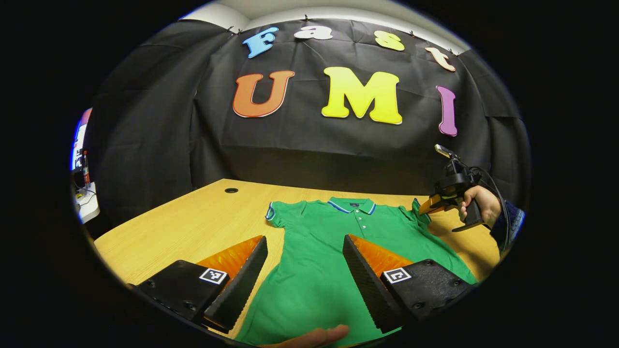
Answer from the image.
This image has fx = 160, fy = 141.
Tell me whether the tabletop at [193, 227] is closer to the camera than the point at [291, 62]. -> yes
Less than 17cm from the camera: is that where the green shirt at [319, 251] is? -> no
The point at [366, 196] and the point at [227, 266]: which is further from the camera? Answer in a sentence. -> That would be the point at [366, 196].
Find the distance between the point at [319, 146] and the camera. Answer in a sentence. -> That's 59.3cm.
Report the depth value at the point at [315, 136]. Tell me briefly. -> About 59.0cm from the camera.
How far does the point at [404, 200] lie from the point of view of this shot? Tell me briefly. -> Roughly 53.3cm.
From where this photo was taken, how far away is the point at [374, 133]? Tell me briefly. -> Estimated at 54.5cm.
